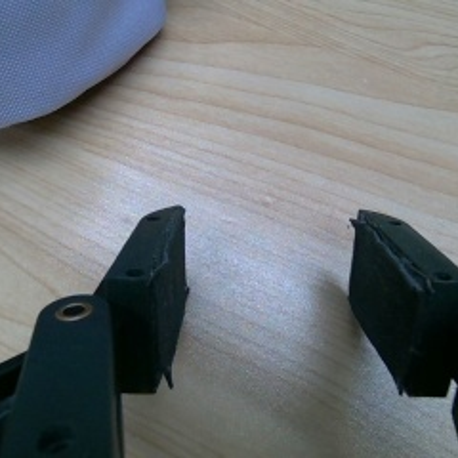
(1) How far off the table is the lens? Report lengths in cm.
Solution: 10.3
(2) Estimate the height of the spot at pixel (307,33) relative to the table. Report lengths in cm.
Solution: 0.0
